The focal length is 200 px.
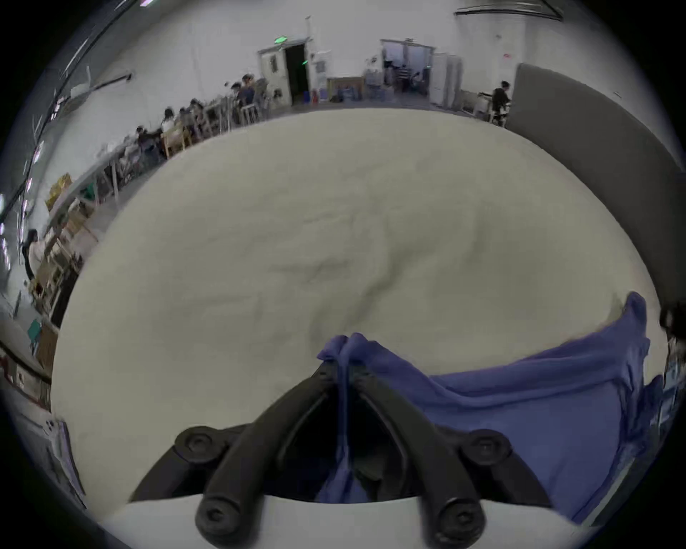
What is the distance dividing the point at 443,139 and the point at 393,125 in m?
0.17

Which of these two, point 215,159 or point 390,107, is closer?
point 215,159

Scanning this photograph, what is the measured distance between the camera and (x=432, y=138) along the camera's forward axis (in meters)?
0.41

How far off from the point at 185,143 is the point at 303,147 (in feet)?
17.55

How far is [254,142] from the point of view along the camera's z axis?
49.1 centimetres

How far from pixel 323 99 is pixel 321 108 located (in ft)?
3.93

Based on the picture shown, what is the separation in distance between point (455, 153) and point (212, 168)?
58.7 cm

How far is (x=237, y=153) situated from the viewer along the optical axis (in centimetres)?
44.5

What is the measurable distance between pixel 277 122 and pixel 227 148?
0.910ft

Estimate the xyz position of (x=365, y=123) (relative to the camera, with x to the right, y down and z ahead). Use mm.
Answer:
(69, -472, 514)

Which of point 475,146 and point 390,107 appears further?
point 390,107

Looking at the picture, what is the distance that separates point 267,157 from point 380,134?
0.28 meters

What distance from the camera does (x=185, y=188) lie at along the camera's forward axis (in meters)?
0.36

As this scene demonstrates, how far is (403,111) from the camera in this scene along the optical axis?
0.68 metres

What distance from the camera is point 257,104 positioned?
10.234 ft

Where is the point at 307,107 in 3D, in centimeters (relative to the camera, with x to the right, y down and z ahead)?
(-92.7, -442.9, 410.2)

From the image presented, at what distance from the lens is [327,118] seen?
23.65 inches

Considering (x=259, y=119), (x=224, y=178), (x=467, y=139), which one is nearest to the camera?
(x=224, y=178)

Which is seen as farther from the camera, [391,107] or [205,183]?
[391,107]

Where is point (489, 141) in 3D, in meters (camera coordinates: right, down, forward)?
(0.496, -0.454, 0.467)

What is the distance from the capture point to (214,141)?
2.168 feet

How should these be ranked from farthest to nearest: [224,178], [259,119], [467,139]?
[259,119] → [467,139] → [224,178]

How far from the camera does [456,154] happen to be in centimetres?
35.5
